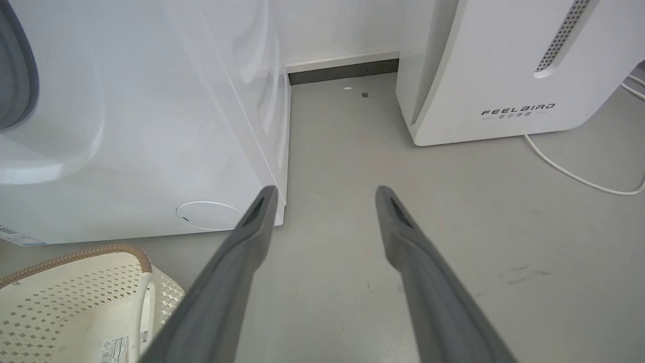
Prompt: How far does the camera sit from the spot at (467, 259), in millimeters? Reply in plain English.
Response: In camera coordinates, the spot at (467, 259) has a depth of 426 millimeters.

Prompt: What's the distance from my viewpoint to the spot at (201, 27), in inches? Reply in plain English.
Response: In camera coordinates, the spot at (201, 27) has a depth of 8.7 inches.

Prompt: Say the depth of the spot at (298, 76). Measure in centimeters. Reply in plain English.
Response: From where the picture was taken, the spot at (298, 76) is about 80.8 centimeters away.

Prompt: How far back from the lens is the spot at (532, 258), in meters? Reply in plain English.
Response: Seen from the camera, the spot at (532, 258) lies at a depth of 0.411 meters.

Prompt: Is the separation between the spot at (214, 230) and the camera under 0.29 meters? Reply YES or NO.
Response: NO

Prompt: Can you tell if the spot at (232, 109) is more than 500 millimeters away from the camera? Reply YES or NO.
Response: NO

